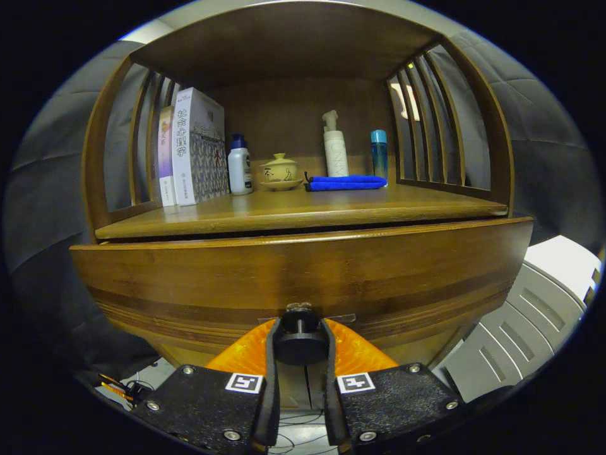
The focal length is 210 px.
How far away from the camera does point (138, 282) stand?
13.9 centimetres

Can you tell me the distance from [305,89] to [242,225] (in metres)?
0.490

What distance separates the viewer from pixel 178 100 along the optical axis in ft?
0.797

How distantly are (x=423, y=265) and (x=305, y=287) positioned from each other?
0.304ft

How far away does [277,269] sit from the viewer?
13.5cm

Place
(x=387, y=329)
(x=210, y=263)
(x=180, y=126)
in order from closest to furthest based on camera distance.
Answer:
(x=210, y=263) < (x=387, y=329) < (x=180, y=126)

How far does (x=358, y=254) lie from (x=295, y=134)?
0.437 meters

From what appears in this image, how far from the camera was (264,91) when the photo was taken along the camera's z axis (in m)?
0.423

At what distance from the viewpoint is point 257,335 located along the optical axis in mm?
111

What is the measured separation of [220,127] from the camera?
0.391 meters

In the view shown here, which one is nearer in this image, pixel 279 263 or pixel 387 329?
pixel 279 263

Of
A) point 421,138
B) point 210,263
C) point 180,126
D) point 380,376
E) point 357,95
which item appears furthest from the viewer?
point 357,95

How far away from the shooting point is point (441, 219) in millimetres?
162

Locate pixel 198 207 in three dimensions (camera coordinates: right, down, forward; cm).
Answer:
(-14.5, -3.3, 26.1)

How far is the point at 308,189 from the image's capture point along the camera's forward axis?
0.344 m

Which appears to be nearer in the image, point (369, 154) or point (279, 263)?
point (279, 263)

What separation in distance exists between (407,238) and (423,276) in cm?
4.4

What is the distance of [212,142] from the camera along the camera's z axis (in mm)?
357

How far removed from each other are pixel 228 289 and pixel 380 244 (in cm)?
11.5

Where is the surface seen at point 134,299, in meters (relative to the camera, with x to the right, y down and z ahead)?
(-0.172, 0.081, 0.145)

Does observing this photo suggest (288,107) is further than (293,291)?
Yes

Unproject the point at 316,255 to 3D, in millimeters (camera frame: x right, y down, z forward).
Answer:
(9, 21, 133)

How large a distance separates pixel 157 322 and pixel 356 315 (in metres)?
0.196
